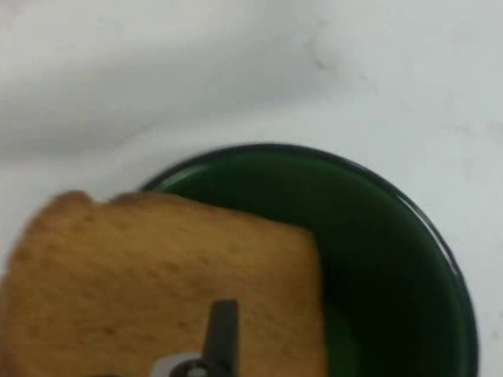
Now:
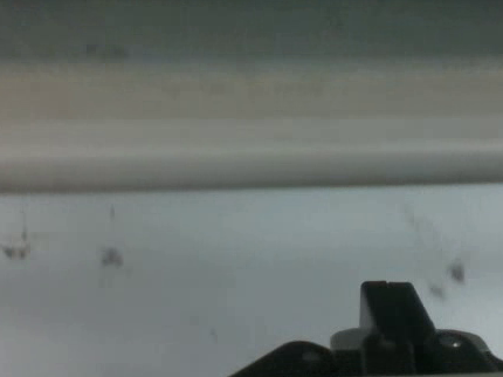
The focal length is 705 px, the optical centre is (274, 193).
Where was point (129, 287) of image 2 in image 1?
out of view
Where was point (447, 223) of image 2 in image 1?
out of view
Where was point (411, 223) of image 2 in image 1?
out of view
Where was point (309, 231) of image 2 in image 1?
out of view
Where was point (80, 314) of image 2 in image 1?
out of view
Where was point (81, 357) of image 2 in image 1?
out of view
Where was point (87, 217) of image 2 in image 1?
out of view
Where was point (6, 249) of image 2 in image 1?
out of view
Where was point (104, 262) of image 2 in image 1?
out of view
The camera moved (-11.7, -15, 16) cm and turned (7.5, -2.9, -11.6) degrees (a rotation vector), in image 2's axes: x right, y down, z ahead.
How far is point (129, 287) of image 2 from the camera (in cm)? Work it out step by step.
Match in image 1: out of view, so can't triangulate
Estimated depth ≈ 26.5 cm
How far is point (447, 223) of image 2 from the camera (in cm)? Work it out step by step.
Match in image 1: out of view, so can't triangulate
Estimated depth ≈ 28.4 cm
